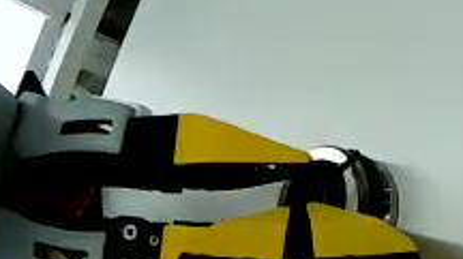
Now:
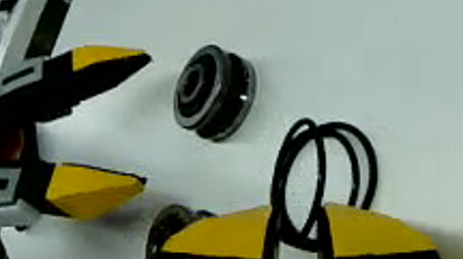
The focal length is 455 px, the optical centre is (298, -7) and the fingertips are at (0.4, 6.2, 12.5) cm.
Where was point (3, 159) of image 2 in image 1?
[68, 218]
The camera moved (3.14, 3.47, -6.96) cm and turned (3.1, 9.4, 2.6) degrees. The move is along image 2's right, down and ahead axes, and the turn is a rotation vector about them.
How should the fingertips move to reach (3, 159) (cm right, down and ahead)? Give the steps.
Same point in image 1: (68, 218)
Lens distortion: too large to triangulate
Estimated depth ≈ 22.7 cm
Right of the camera ≈ -18.5 cm
Down from the camera ≈ 10.4 cm
From the fingertips = (right, down, depth) − fingertips = (-18.5, 10.4, 22.7) − (0.4, 6.2, 12.5) = (-18.9, 4.2, 10.2) cm
Between the fingers? no
